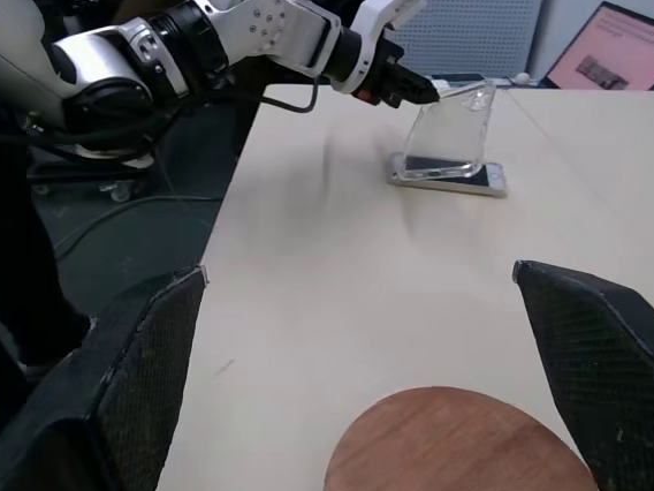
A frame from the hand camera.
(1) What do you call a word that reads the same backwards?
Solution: A palindrome
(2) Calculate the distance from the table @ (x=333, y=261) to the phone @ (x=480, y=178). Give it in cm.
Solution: 19.0 cm
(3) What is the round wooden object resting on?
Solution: The white table
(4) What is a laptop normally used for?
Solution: It is used for computing tasks such as writing, browsing and viewing files.
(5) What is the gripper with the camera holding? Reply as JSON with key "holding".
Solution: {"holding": null}
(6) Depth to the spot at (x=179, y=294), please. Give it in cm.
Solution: 8.5 cm
